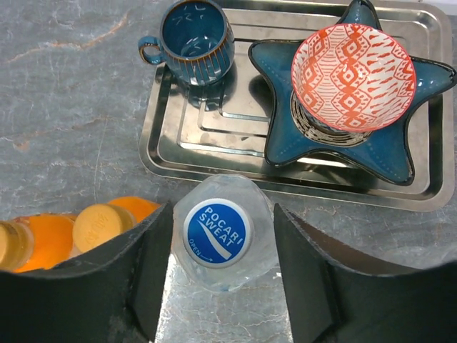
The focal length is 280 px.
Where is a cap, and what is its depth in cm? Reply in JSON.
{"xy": [218, 228], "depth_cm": 11.6}
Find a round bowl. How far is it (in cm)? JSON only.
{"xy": [354, 75], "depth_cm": 31.2}
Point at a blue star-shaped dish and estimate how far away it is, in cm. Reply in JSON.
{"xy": [272, 56], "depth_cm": 30.7}
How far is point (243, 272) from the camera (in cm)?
15.2
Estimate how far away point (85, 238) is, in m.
0.200
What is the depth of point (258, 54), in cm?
31.0
